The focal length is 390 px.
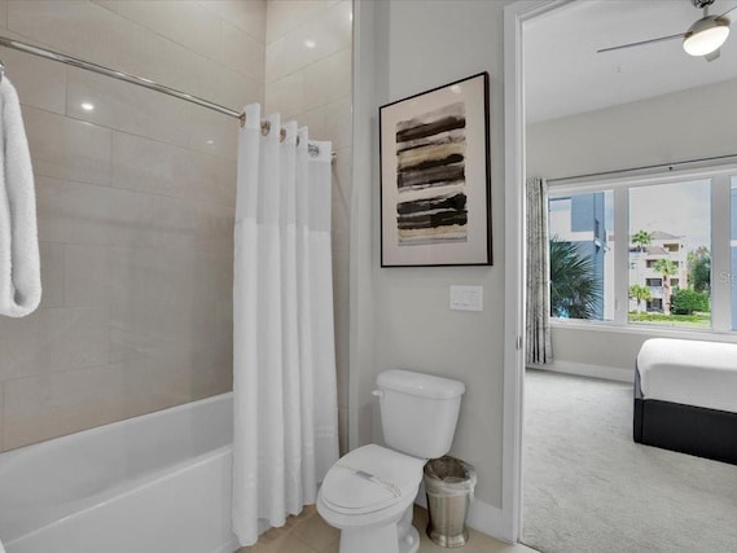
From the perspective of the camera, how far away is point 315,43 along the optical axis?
2.30 metres

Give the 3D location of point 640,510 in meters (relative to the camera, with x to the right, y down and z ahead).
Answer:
(1.35, 1.17, 1.95)

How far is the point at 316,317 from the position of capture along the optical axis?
1973mm

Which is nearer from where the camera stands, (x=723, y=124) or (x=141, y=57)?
(x=141, y=57)

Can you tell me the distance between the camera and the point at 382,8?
2.17m

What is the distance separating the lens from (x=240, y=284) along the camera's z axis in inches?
64.0

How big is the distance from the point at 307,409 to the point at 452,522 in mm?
814

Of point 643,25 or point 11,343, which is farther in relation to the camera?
point 643,25

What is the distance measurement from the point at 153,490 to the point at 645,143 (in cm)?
496

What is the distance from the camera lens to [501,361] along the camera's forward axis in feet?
5.74

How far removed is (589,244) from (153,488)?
4822 mm

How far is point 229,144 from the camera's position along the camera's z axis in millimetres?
2383

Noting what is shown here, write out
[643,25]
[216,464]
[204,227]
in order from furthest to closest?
[643,25], [204,227], [216,464]

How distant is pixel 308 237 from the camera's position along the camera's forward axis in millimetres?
1937

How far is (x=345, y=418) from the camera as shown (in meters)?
2.13

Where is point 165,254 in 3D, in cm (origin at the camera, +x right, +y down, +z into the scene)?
(-109, -12, 211)

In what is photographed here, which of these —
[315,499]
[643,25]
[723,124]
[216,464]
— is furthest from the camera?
[723,124]

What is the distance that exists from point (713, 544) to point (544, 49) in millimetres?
3328

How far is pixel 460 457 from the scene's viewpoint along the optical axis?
1889mm

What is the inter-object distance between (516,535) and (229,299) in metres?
1.92

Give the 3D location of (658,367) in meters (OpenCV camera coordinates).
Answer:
(1.88, 0.59, 2.54)

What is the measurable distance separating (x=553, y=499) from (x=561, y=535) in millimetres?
297

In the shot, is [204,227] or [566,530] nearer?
[566,530]
